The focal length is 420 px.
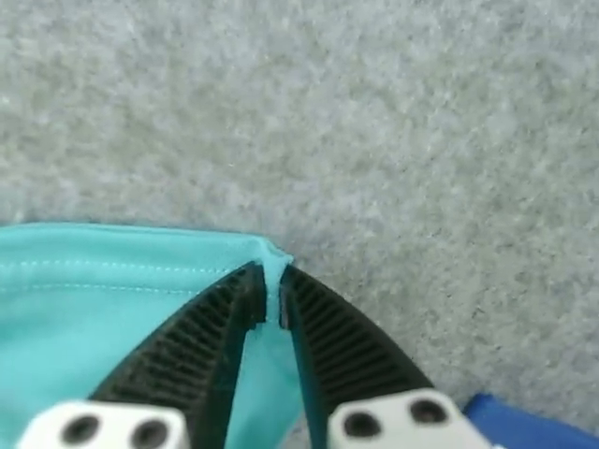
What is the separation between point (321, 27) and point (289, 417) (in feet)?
0.37

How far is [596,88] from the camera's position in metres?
0.13

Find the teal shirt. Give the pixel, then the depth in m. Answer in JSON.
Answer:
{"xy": [112, 310], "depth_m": 0.118}

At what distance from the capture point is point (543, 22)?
0.12m

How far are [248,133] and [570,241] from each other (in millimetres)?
106

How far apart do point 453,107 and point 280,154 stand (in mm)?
51

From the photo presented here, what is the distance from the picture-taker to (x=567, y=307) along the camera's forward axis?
138 mm

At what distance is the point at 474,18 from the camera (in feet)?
0.39

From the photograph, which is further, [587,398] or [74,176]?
[587,398]

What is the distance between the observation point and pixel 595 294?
13.9 centimetres

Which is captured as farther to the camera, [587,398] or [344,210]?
[587,398]

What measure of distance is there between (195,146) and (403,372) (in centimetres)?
7.7

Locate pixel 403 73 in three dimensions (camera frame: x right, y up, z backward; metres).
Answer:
(0.030, 0.041, -0.119)

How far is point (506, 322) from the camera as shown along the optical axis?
5.38 inches

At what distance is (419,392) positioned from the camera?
81 millimetres

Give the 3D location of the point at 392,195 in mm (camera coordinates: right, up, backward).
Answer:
(29, 7, -125)

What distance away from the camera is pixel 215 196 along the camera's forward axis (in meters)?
0.12
